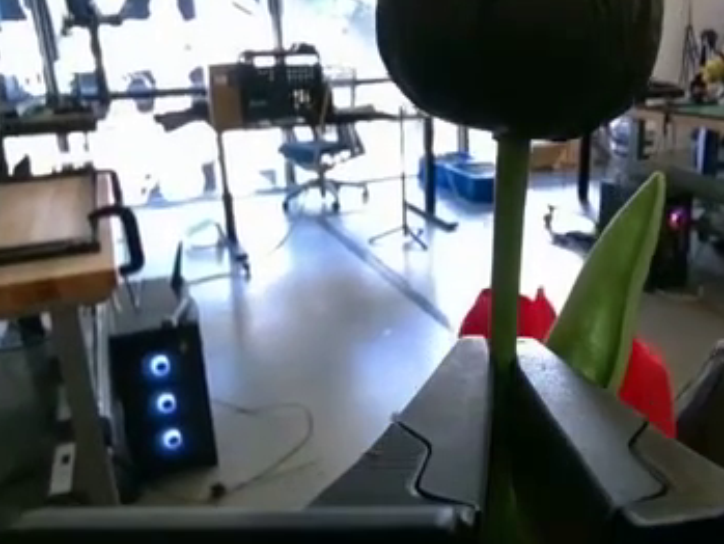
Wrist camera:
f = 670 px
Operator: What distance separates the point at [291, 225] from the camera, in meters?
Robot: 4.394 m
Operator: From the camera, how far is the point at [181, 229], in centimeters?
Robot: 415.5 cm
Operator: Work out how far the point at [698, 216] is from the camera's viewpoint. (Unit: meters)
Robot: 3.103 m
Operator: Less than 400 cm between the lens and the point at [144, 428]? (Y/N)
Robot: Y
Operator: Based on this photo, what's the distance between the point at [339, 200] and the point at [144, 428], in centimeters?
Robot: 296.0 cm
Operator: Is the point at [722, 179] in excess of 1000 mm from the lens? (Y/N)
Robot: Y
